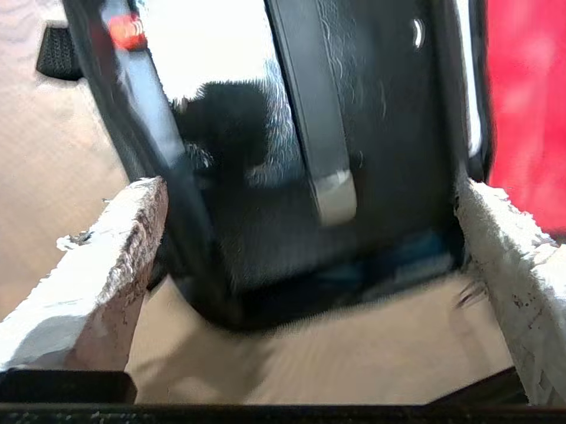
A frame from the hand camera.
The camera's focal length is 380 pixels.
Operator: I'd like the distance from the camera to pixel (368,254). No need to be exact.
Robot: Maybe 289mm.
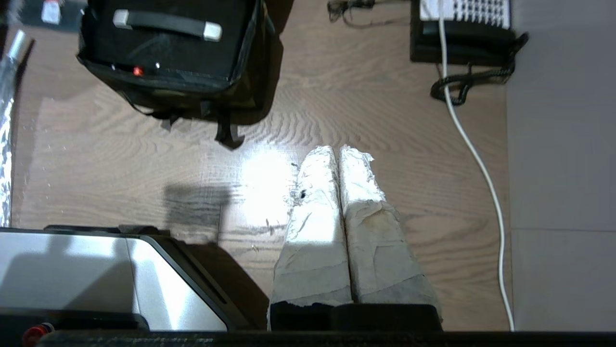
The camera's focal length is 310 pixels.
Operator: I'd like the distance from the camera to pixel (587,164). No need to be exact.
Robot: Maybe 472mm.
